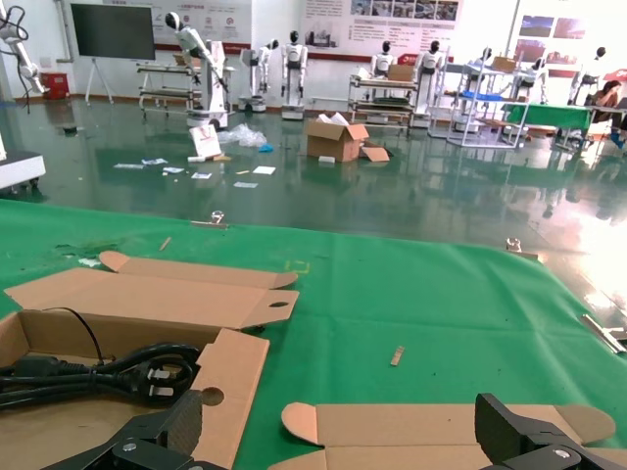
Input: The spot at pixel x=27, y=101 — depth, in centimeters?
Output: 528 centimeters
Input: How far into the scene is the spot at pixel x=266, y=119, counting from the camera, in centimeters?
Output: 572 centimeters
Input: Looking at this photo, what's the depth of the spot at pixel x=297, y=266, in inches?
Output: 25 inches
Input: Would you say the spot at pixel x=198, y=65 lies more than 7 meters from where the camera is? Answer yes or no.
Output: No
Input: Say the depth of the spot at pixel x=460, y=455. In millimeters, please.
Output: 323 millimeters
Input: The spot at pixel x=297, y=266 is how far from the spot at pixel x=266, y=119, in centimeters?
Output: 544 centimeters
